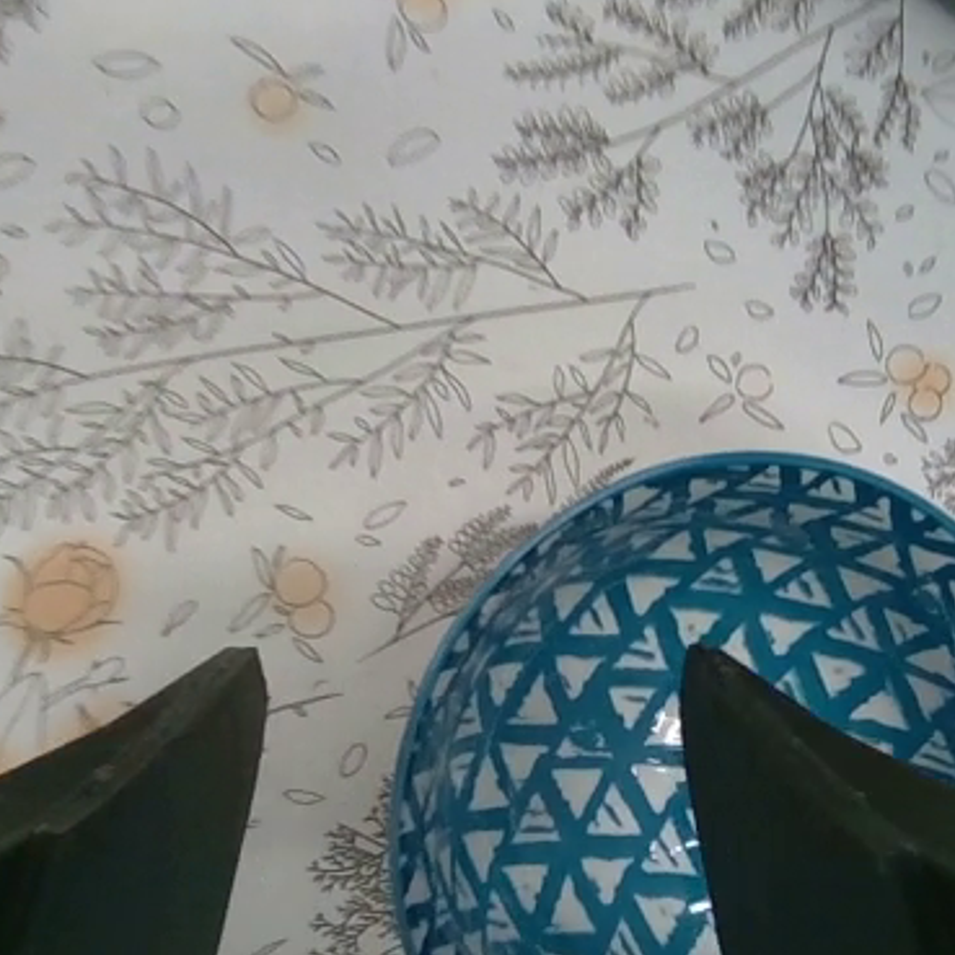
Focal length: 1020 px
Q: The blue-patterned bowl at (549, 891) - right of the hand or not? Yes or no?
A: yes
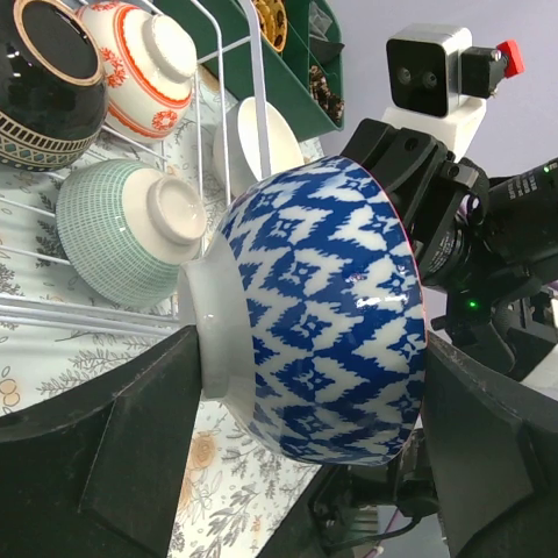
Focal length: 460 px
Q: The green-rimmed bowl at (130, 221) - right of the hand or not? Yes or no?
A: no
